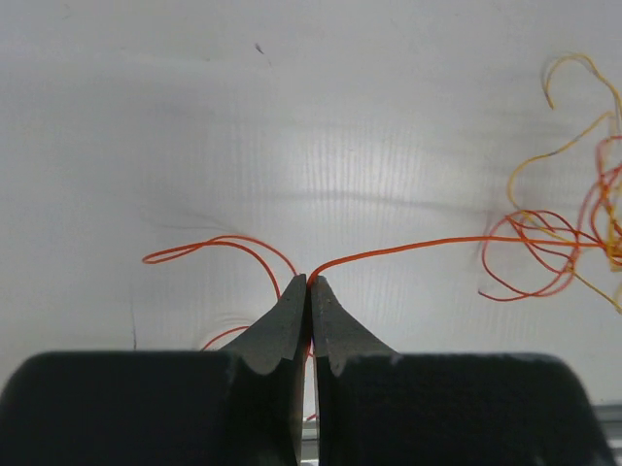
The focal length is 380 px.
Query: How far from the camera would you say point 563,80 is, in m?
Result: 0.272 meters
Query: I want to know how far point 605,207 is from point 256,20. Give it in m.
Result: 0.298 meters
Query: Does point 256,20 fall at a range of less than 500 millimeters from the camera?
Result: Yep
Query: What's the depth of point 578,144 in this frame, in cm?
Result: 28.5 centimeters
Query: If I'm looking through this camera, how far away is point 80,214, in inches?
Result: 9.7 inches
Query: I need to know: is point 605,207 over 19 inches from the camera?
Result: Nope
